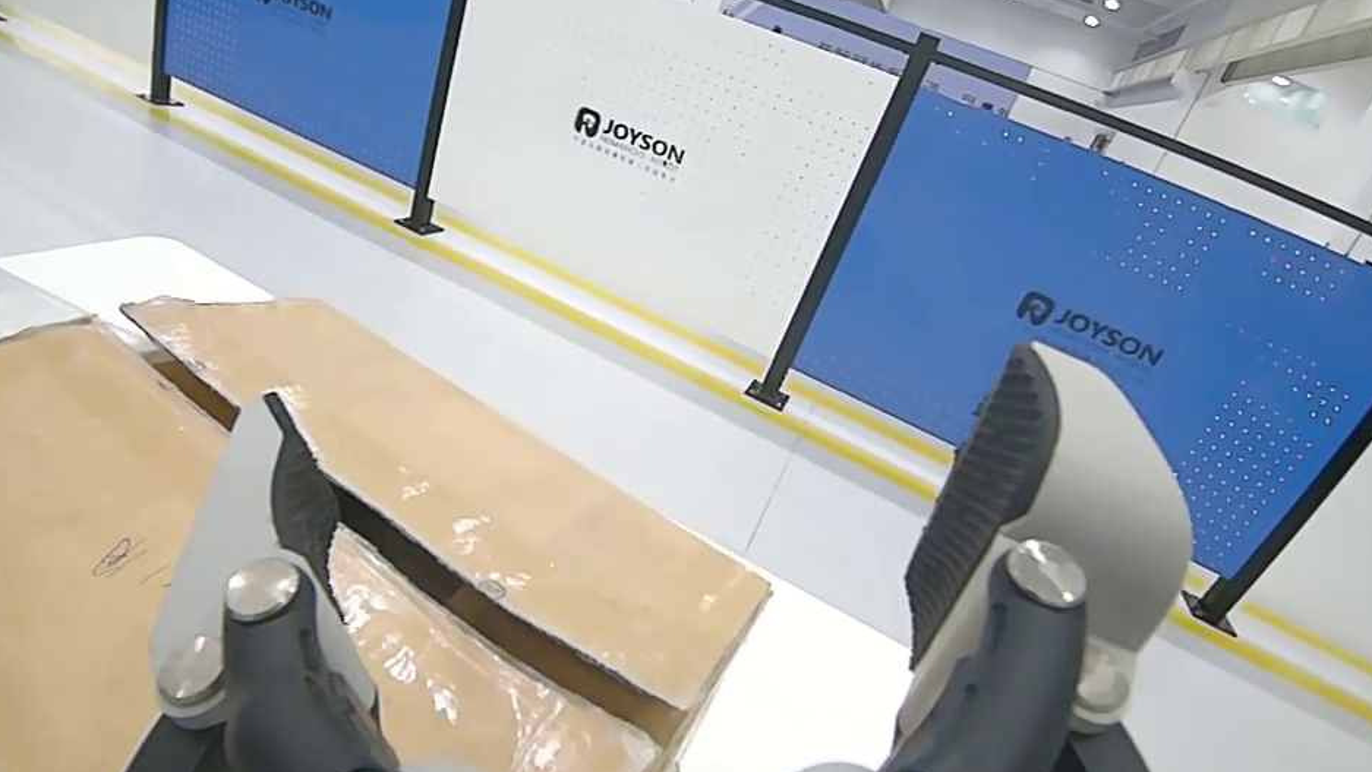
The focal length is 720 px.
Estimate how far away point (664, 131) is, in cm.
228.8
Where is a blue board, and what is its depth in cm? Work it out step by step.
Pixel: (1249, 344)
Edges: (865, 212), (1340, 441)
Apparent size = √((1340 - 865)² + (441 - 212)²) = 527 px
Physical size ≈ 138.8 cm
Distance from the camera = focal length × physical size / apparent size = 720 × 138.8 / 527 = 189.6 cm
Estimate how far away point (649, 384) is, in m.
2.14
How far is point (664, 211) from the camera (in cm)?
237.2
